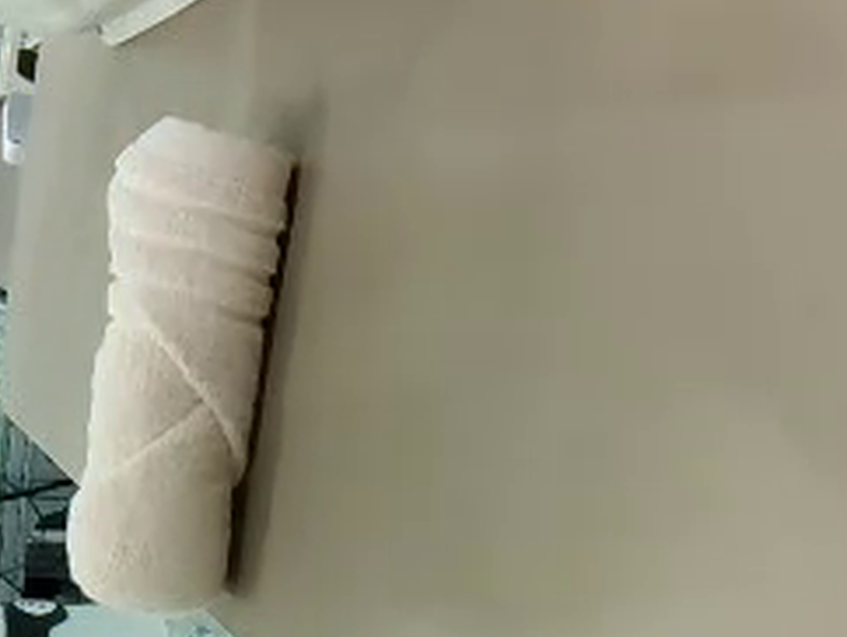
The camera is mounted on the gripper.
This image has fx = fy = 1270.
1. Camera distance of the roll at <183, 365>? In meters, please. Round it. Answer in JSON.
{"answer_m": 0.54}
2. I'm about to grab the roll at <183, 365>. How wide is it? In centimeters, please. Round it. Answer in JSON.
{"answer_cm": 7}
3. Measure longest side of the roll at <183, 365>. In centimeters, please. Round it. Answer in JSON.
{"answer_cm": 21}
